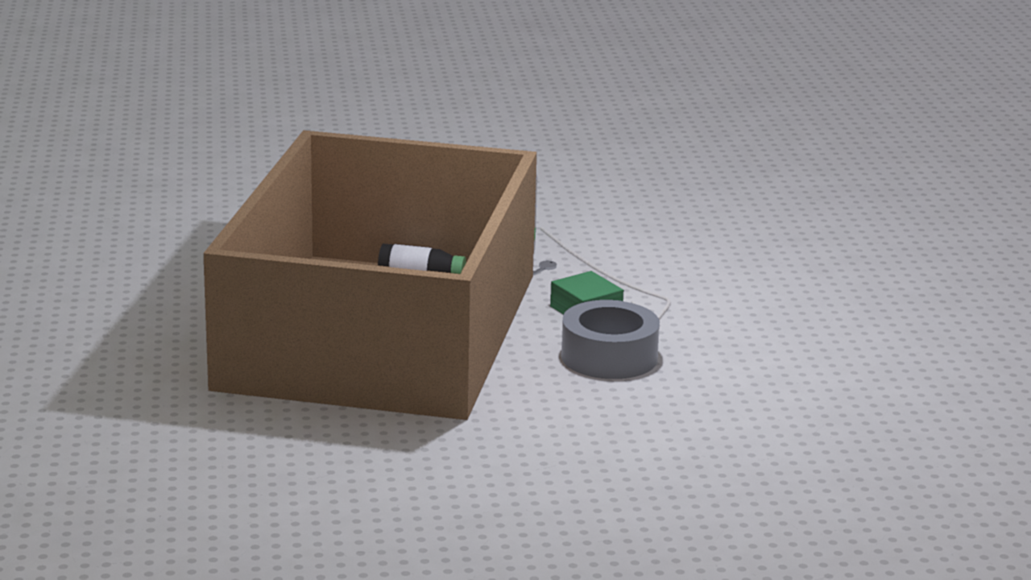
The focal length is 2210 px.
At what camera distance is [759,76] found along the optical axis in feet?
11.623

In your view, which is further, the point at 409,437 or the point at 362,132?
the point at 362,132

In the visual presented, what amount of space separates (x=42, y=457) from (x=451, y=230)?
659 millimetres

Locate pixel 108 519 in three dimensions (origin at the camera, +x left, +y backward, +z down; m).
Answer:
(0.412, -2.233, 0.232)

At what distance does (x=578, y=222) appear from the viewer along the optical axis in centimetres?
297.0

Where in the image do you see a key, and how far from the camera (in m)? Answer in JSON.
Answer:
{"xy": [545, 266], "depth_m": 2.827}

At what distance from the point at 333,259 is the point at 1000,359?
846 mm

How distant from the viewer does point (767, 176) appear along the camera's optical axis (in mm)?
3144

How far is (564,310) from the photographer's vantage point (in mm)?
2697

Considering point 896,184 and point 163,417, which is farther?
point 896,184

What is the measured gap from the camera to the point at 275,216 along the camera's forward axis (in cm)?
264.7

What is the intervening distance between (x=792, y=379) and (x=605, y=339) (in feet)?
0.736

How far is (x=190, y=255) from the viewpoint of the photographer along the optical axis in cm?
283.7

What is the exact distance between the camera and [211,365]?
2.480 meters

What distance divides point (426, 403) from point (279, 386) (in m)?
0.170

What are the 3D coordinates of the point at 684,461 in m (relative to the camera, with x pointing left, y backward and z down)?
(-0.182, -2.374, 0.184)

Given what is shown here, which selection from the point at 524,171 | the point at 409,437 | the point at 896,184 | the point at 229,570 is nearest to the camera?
the point at 229,570

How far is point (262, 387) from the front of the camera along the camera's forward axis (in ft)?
8.134
